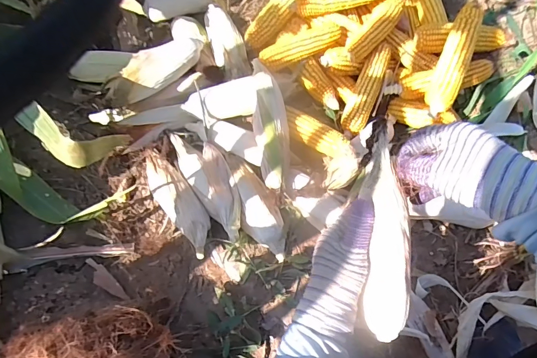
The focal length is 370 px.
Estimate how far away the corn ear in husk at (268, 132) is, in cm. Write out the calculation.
Endpoints: (257, 59), (277, 189)
Actual size ≈ 25.0 cm
Size in the image = √((277 - 257)² + (189 - 59)²) = 132 px
Depth = focal length · actual size / size in the image = 370 · 25.0 / 132 = 70.1 cm
